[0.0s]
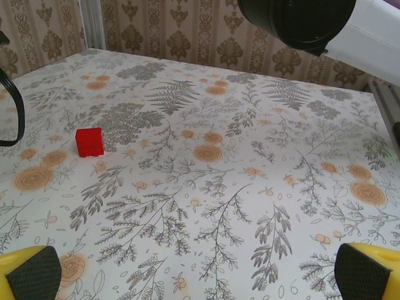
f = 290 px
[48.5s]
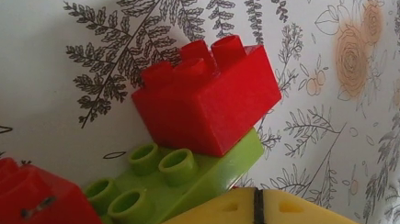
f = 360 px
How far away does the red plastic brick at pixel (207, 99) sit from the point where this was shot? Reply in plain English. The camera is separated from the red plastic brick at pixel (207, 99) by 0.091 m.
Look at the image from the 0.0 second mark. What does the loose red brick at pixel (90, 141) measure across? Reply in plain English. The loose red brick at pixel (90, 141) has a width of 0.035 m.
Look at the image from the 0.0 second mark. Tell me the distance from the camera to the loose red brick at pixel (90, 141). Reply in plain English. The loose red brick at pixel (90, 141) sits 0.364 m from the camera.
